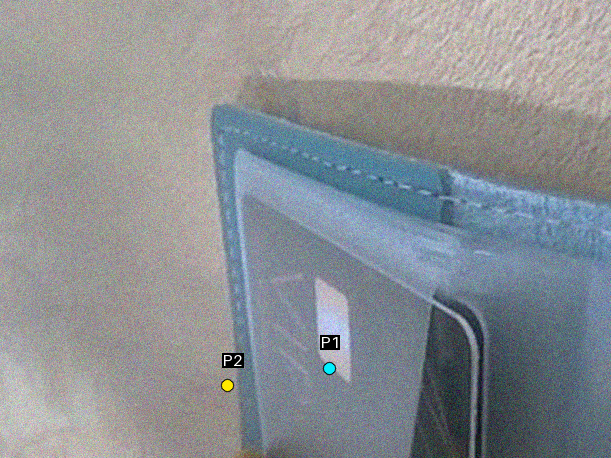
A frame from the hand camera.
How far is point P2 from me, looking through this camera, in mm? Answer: 157 millimeters.
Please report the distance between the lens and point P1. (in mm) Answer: 112 millimeters.
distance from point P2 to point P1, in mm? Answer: 49 millimeters.
